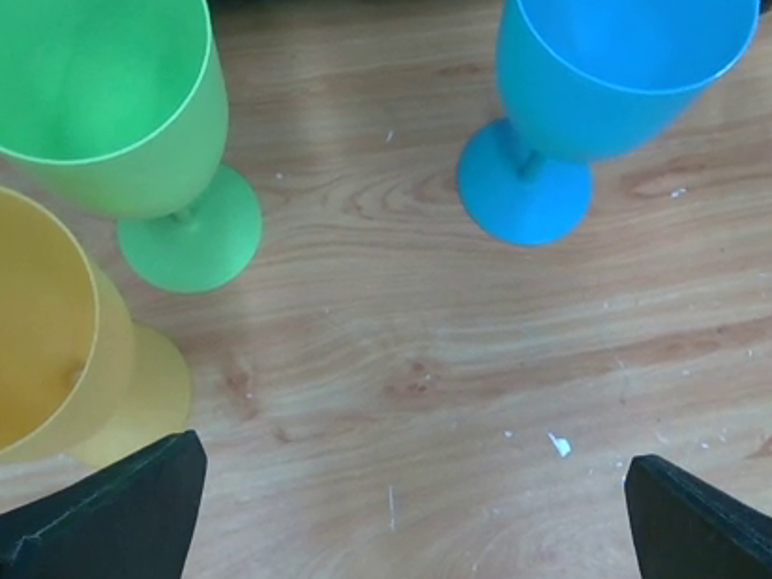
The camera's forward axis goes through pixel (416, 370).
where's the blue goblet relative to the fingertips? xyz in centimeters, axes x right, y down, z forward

[8.9, -16.5, 14.9]

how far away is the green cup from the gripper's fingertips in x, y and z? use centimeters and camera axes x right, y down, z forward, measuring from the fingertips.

[-13.1, -14.0, 13.0]

